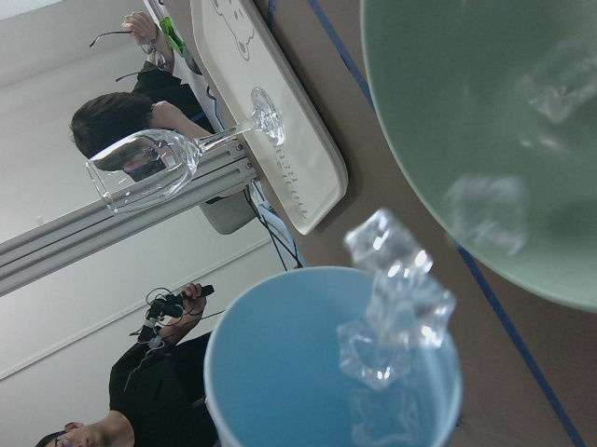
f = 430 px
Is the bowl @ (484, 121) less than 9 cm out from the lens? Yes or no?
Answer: No
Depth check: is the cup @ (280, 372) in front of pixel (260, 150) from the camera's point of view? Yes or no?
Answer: Yes
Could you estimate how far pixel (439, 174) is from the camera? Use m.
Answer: 0.182 m
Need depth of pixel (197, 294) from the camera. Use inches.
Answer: 55.0 in
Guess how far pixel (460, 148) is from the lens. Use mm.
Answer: 183 mm
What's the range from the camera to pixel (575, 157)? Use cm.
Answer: 16.4 cm
